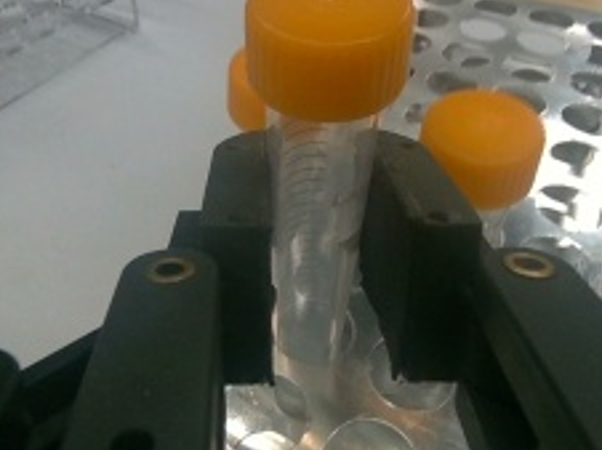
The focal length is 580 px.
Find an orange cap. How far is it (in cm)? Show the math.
Position in the image: (328, 41)
Endpoints: (246, 41), (411, 41)
Apparent size = 411 - 246 = 165 px
Physical size ≈ 1.9 cm
Depth = focal length · physical size / apparent size = 580 · 1.9 / 165 = 6.7 cm
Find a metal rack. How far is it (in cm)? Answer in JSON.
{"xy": [563, 67], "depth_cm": 21.7}
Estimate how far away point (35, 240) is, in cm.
25.3
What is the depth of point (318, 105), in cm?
6.8
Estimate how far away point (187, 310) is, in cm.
6.5
